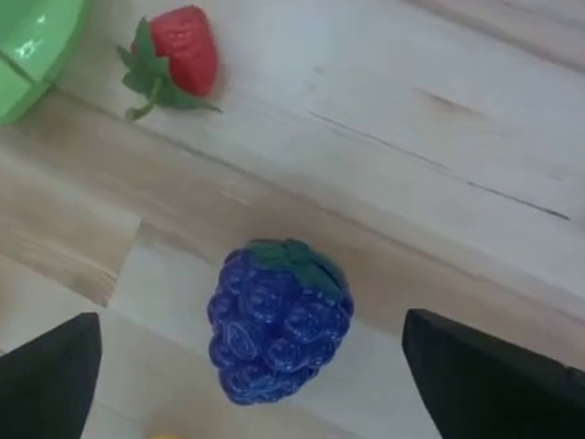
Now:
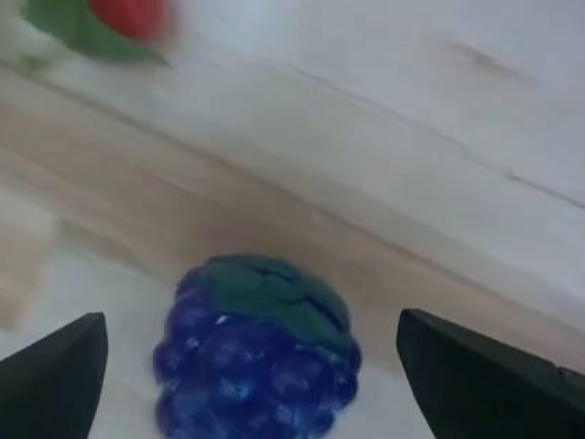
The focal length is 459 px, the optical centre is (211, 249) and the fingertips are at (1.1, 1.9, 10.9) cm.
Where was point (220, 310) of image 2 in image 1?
[254, 268]
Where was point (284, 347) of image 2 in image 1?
[296, 291]
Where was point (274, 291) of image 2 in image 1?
[292, 256]
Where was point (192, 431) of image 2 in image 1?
[235, 357]
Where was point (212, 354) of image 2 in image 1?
[249, 296]
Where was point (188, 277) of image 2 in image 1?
[232, 253]
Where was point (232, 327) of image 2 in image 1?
[261, 278]
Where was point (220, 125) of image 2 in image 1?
[256, 152]
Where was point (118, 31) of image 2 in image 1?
[185, 91]
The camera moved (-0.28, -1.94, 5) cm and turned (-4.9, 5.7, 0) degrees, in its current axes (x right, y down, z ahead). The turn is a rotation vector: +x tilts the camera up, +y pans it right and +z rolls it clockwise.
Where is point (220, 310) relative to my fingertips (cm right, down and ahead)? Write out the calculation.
Same point in image 1: (254, 268)
Lens distortion: small
Corrected for the turn = (254, 268) rotated by (4.9, -5.7, 0) degrees = (208, 229)
Disparity in y = 229 − 310 = -81 px
Pixels from centre = 229 − 249 = -20 px
Depth = (focal length × move down − pixels from centre × move ahead) / disparity = (459 × (-1.94) − (-20) × 5) / (-81) = (-890.46 − (-100)) / (-81) = -790.46 / (-81) = 9.8 cm
Right of the camera = (x − centre x) × depth / focal length = (220 − 211) × 9.8 / 459 = 0.2 cm
Down from the camera = (y − centre y) × depth / focal length = (310 − 249) × 9.8 / 459 = 1.3 cm
From the fingertips = (right, down, depth) − fingertips = (0.2, 1.3, 9.8) − (1.1, 1.9, 10.9) = (-0.9, -0.6, -1.1) cm
Between the fingers? yes
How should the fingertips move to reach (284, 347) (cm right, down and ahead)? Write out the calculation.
Same point in image 1: (296, 291)
Lens distortion: small
Corrected for the turn = (296, 291) rotated by (4.9, -5.7, 0) degrees = (249, 251)
Disparity in y = 251 − 347 = -96 px
Pixels from centre = 251 − 249 = 2 px
Depth = (focal length × move down − pixels from centre × move ahead) / disparity = (459 × (-1.94) − 2 × 5) / (-96) = (-890.46 − 10) / (-96) = -900.46 / (-96) = 9.4 cm
Right of the camera = (x − centre x) × depth / focal length = (284 − 211) × 9.4 / 459 = 1.5 cm
Down from the camera = (y − centre y) × depth / focal length = (347 − 249) × 9.4 / 459 = 2.0 cm
From the fingertips = (right, down, depth) − fingertips = (1.5, 2.0, 9.4) − (1.1, 1.9, 10.9) = (0.4, 0.1, -1.5) cm
Between the fingers? yes
